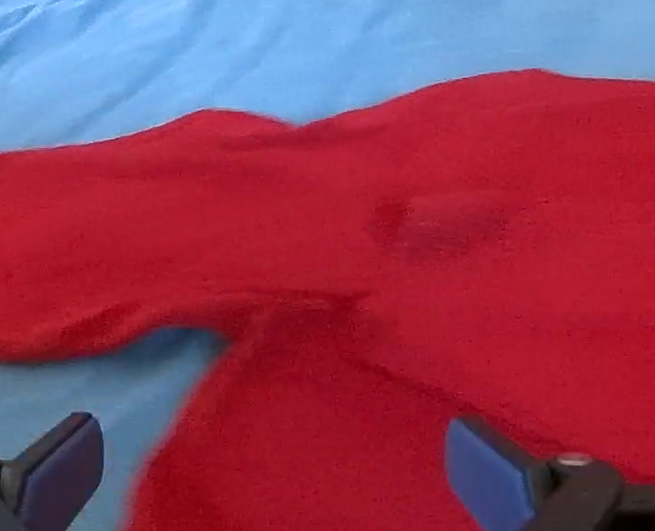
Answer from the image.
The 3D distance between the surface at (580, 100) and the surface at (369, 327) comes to 16.7 cm.
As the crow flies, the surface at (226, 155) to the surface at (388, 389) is 14.9 cm.
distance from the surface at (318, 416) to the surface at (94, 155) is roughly 19.7 cm
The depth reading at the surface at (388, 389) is 21.7 cm.
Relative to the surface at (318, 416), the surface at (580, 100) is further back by 9.4 cm.
